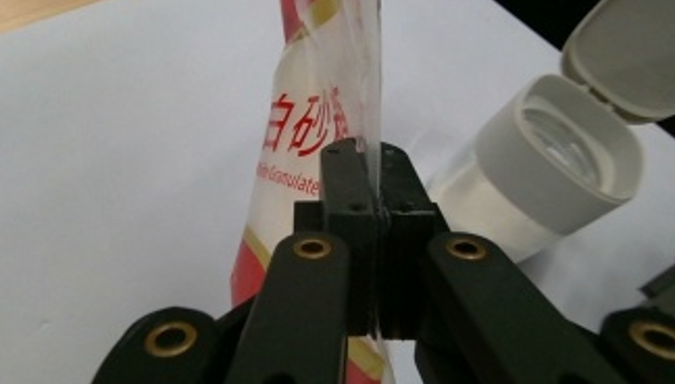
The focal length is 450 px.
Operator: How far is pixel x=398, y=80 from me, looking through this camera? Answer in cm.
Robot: 37
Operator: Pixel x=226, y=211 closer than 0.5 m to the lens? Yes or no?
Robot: Yes
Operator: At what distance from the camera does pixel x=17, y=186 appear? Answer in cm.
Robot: 22
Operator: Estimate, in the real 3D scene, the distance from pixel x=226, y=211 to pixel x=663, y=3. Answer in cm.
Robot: 25
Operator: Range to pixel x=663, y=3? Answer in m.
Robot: 0.23
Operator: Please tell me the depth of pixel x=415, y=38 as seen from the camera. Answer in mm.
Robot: 411
